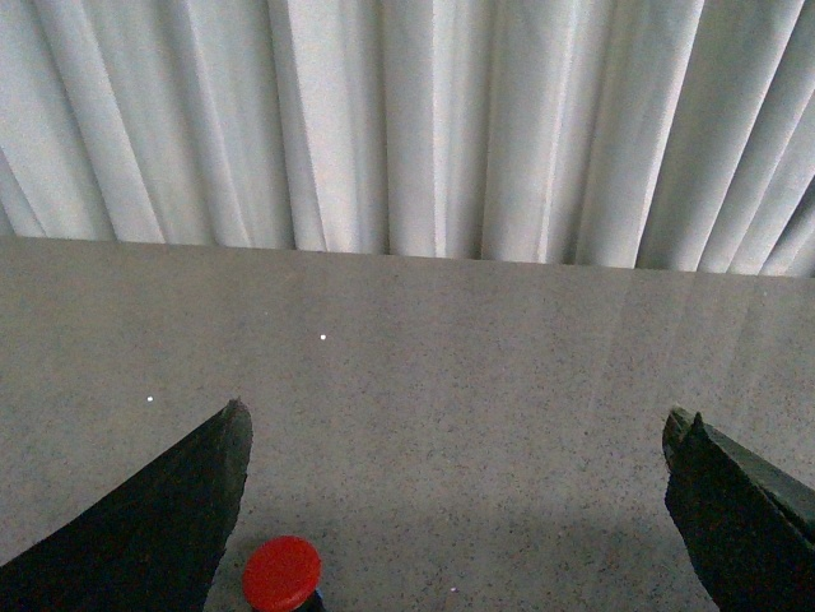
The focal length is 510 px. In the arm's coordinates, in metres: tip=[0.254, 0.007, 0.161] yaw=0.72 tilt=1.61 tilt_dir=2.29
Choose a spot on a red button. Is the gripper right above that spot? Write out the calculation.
Red button: pixel (282, 575)
Spot straight below the gripper: below the image
Error right in the image ≈ -0.064 m
Error up in the image ≈ 0.074 m
Image right, in the arm's axes = (cos(yaw), sin(yaw)) = (cos(0.72), sin(0.72)) = (0.752, 0.659)
Image up, in the arm's axes = (-sin(yaw), cos(yaw)) = (-0.659, 0.752)
Move = error right × image right + error up × image up = -0.064 × (0.752, 0.659) + 0.074 × (-0.659, 0.752) = (-0.097, 0.013) m
Target = tip + move = (0.254, 0.007) + (-0.097, 0.013) = (0.157, 0.020) m
Distance to move = √((-0.097)² + 0.013²) = 0.098 m
Lined up (within 0.02 m)? 0.098 ≥ 0.02, so no
